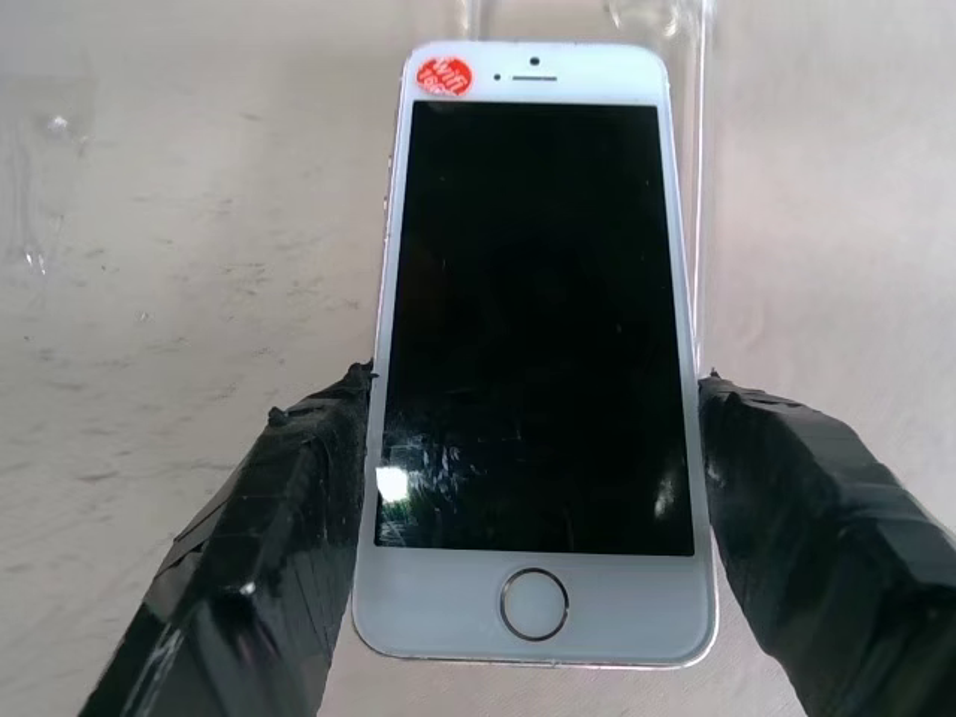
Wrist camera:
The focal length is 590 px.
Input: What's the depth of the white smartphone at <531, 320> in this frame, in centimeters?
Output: 10.2
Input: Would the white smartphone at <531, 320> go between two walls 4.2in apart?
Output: yes
